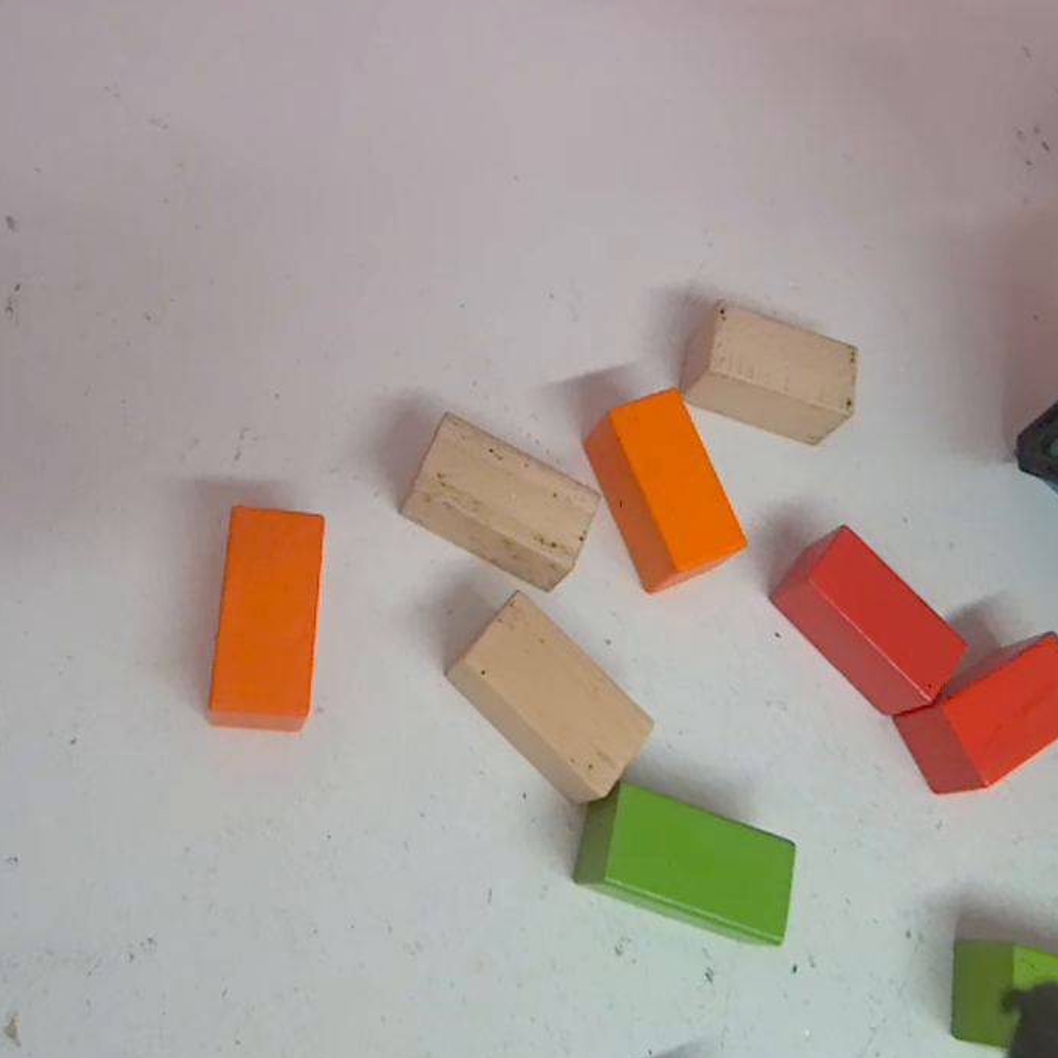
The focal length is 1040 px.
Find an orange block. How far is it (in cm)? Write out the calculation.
Location: (647, 447)
Edge pixels: (626, 404), (699, 572)
Size in pixels = sqrt((699 - 626)^2 + (572 - 404)^2) = 183 px
True size: about 6.1 cm
Depth = focal length * true size / size in pixels = 1040 * 6.1 / 183 = 34.7 cm
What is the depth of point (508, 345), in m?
0.398
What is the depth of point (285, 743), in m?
0.329
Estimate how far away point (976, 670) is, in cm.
39.2
